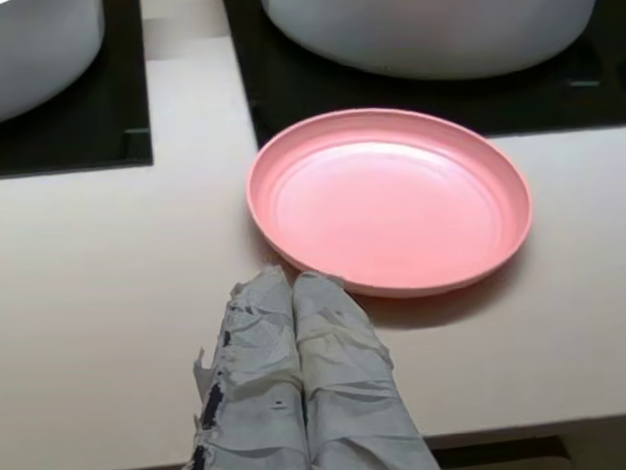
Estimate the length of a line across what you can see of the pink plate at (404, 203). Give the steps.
Real span ≈ 19.3 cm
Endpoints: (248, 203), (530, 203)
Span in pixels = 530 - 248 = 282 px
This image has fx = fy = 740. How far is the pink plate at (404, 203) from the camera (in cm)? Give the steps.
Depth = focal length * real span / span in pixels = 740 * 19.3 / 282 = 50.6 cm
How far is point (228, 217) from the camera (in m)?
0.538
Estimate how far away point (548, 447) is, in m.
0.448
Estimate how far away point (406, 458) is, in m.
0.099
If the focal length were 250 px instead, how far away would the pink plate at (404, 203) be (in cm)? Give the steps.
Depth = focal length * real span / span in pixels = 250 * 19.3 / 282 = 17.1 cm
